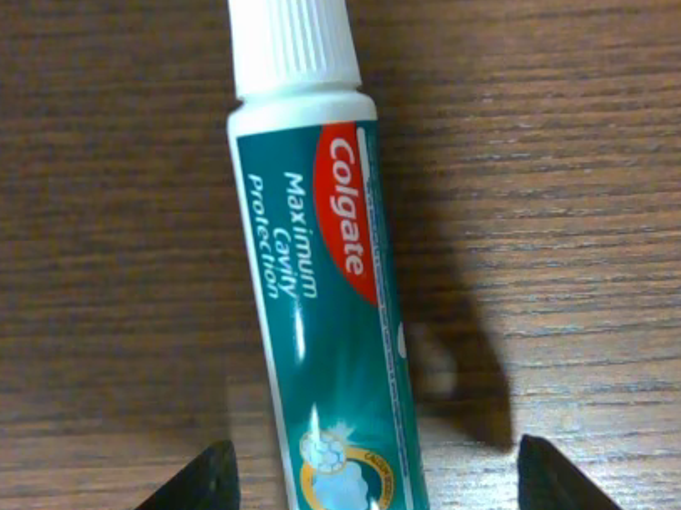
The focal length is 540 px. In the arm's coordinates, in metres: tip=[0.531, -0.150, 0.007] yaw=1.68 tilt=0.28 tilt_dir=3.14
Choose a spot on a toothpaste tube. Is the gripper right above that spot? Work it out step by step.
Toothpaste tube: at (322, 291)
Where the gripper would land: (363, 471)
Offset right in the image ≈ -0.006 m
Offset up in the image ≈ 0.035 m
Image right, in the arm's axes = (cos(yaw), sin(yaw)) = (cos(1.68), sin(1.68)) = (-0.109, 0.994)
Image up, in the arm's axes = (-sin(yaw), cos(yaw)) = (-0.994, -0.109)
Move = offset right × image right + offset up × image up = -0.006 × (-0.109, 0.994) + 0.035 × (-0.994, -0.109) = (-0.034, -0.010) m
Goal = tip + move = (0.531, -0.150) + (-0.034, -0.010) = (0.497, -0.160) m
Length of the move = √((-0.034)² + (-0.010)²) = 0.035 m
Lined up (within 0.02 m)? 0.035 ≥ 0.02, so no
